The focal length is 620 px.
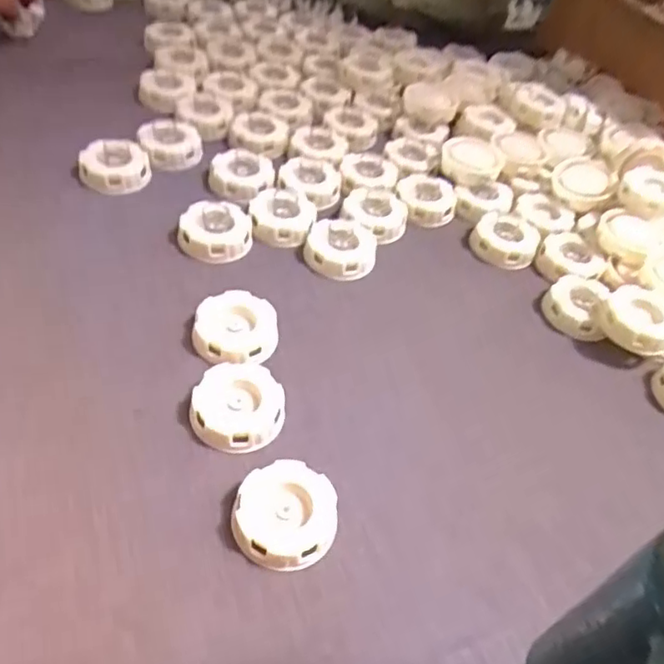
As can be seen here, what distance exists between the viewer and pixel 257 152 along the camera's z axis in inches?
24.77

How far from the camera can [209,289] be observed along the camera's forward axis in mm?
489

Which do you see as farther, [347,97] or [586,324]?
[347,97]

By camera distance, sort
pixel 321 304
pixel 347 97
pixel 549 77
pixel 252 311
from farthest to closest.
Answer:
1. pixel 549 77
2. pixel 347 97
3. pixel 321 304
4. pixel 252 311

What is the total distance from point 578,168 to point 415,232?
0.678 feet

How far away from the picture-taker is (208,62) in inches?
29.19

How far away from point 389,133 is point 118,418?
0.477m

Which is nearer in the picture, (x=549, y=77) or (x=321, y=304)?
(x=321, y=304)

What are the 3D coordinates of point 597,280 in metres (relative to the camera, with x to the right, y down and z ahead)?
(0.246, -0.048, 0.575)

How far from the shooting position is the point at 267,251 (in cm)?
54.8

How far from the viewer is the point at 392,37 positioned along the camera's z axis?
88.1 centimetres

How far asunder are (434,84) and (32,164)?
0.465 metres

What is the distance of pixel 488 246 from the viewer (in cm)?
58.5

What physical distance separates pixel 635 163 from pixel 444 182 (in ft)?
0.651

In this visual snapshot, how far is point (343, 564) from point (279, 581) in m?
0.039

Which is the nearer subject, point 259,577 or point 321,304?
point 259,577

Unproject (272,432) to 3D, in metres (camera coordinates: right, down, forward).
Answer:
(-0.041, 0.068, 0.423)

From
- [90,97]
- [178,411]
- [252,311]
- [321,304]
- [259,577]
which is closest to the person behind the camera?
[259,577]

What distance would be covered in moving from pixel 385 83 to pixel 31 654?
0.688 metres

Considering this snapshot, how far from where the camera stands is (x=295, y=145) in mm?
643

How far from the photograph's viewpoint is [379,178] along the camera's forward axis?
0.637m

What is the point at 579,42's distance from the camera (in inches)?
40.28

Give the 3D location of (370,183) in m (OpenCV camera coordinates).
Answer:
(0.039, -0.151, 0.628)
